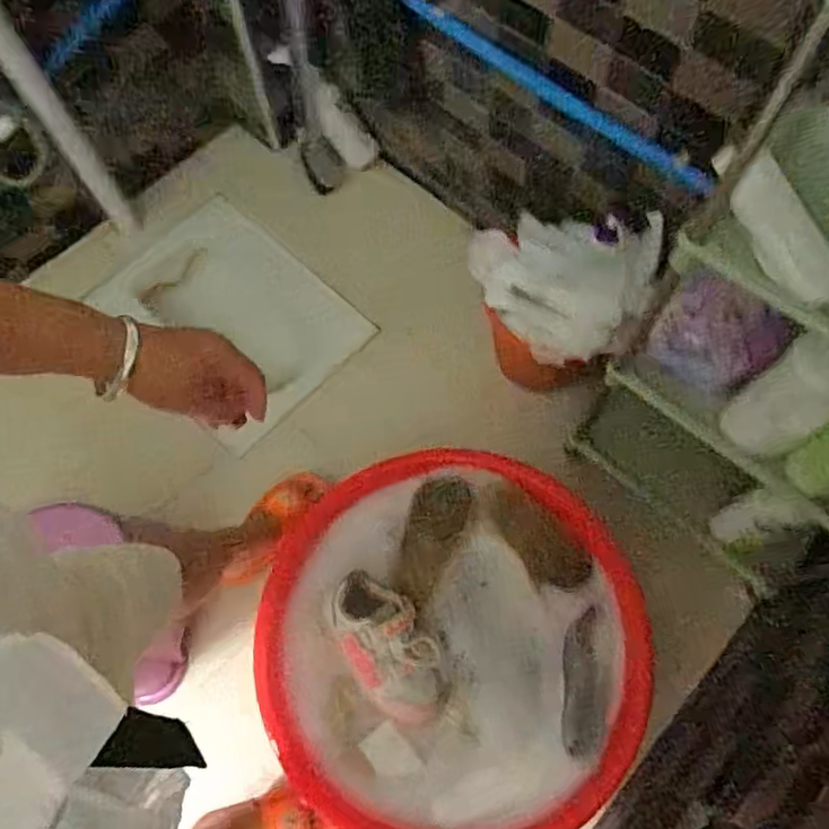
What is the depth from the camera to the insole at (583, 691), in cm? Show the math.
Edge pixels: (588, 606), (587, 757)
Physical size across the view ≈ 21.9 cm
Size in pixels = √((588 - 587)² + (757 - 606)²) = 151 px
Focal length ≈ 650 px
Distance from the camera = focal length · physical size / size in pixels = 650 · 21.9 / 151 = 94.3 cm
